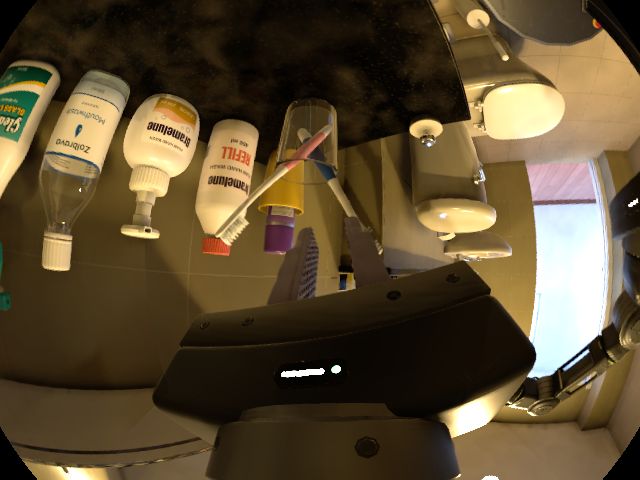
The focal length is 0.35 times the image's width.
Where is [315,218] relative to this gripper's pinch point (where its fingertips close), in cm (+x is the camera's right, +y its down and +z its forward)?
(-2.0, -4.7, 33.9)

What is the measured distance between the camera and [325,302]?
2.85 inches

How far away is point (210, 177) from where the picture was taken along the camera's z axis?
0.784 feet

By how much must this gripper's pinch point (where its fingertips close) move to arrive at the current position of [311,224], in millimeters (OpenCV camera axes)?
(-29, -32, 328)

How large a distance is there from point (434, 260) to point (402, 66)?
1.02 m

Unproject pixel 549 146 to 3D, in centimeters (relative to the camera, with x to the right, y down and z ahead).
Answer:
(186.7, -76.1, 100.3)

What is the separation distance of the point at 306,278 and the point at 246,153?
0.21 meters

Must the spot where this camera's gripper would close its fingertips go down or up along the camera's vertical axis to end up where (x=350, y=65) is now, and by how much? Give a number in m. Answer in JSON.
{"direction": "up", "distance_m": 0.160}

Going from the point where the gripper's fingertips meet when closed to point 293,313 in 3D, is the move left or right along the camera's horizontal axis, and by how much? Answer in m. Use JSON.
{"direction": "left", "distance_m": 0.018}

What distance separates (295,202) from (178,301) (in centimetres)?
23.7

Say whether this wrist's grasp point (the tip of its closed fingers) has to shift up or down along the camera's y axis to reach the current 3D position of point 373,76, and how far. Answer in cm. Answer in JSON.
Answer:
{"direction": "up", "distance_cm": 15.7}

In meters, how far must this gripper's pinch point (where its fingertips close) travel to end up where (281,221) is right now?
0.16

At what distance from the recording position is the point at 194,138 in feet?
0.73

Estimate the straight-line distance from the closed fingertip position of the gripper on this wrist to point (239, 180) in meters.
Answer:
0.14

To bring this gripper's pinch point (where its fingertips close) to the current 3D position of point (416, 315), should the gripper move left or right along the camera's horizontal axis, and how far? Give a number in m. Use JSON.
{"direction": "right", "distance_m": 0.018}

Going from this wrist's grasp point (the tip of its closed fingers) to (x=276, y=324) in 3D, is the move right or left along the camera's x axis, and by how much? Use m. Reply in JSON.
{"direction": "left", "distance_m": 0.023}

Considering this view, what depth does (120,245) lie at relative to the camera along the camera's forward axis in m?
0.22

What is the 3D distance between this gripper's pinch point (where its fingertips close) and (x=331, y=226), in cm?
38.7

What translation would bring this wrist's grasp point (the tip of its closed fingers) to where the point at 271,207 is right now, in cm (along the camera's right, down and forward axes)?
(-8.4, -4.6, 15.2)

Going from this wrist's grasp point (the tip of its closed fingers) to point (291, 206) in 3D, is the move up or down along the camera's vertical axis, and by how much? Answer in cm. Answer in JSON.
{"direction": "up", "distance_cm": 4.6}
